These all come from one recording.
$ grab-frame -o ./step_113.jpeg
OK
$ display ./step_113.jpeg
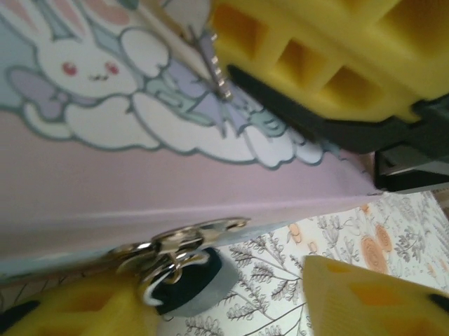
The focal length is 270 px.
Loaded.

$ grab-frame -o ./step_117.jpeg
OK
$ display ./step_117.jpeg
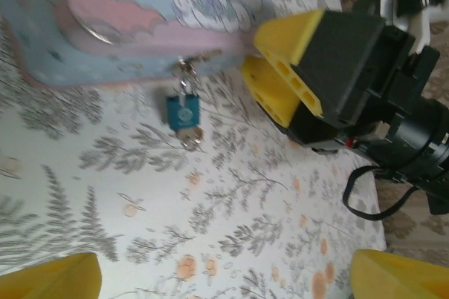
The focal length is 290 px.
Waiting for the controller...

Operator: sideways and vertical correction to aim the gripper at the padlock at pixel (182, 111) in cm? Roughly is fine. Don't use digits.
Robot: left by three centimetres, then up by one centimetre
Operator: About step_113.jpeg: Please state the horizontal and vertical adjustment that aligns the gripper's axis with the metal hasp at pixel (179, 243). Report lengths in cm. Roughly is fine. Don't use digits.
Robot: left by one centimetre, then up by three centimetres
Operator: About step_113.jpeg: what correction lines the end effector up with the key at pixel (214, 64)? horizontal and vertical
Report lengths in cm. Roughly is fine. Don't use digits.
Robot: left by zero centimetres, then up by seven centimetres
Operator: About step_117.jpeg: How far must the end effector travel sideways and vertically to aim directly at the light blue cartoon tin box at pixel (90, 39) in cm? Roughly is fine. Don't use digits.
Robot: left by five centimetres, then up by six centimetres
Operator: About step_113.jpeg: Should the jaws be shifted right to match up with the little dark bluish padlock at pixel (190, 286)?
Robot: no
